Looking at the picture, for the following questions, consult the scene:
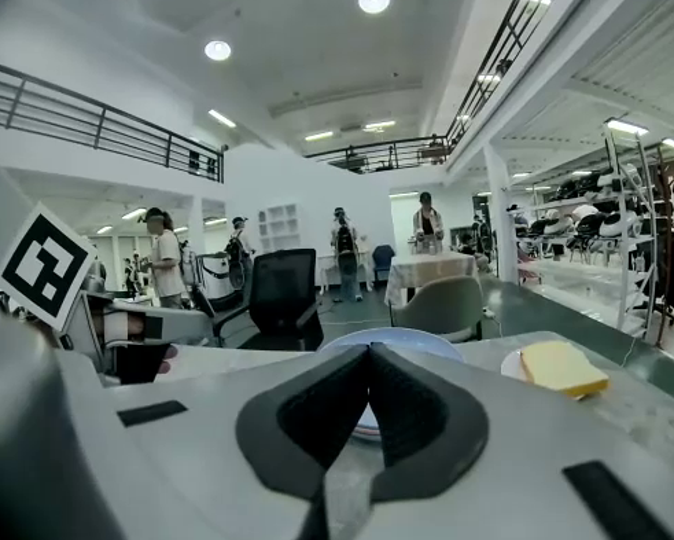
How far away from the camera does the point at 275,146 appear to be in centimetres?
700.2

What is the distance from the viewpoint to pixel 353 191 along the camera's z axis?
401.0 cm

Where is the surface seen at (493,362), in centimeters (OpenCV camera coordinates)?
(27.0, 17.4, 29.8)

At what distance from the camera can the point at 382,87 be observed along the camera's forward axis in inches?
194.63

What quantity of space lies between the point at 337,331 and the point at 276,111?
7.64m

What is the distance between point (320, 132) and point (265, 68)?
3.48 m

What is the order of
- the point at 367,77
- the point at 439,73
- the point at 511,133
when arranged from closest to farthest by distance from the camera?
the point at 511,133 < the point at 439,73 < the point at 367,77

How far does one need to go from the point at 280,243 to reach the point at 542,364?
450.1 centimetres

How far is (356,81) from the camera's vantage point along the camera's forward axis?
4742 mm

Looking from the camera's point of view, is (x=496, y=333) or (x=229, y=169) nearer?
(x=496, y=333)

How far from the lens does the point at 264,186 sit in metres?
4.33

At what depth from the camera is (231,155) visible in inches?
176.29

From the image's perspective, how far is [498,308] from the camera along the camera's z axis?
82.17 inches

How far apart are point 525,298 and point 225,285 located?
4.90m

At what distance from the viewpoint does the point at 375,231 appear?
13.207ft

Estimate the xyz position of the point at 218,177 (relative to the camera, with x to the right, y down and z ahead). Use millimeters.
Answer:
(-3088, -2244, 4771)

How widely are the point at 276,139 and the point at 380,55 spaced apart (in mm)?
4800

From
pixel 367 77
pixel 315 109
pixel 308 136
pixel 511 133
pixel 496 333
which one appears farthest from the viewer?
pixel 308 136

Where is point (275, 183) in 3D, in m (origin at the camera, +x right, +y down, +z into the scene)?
(-1.384, -1.838, 4.268)

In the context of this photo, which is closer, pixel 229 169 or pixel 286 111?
pixel 229 169

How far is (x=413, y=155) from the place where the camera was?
5.00 metres

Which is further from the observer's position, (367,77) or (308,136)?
(308,136)

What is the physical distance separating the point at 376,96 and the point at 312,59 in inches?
96.29
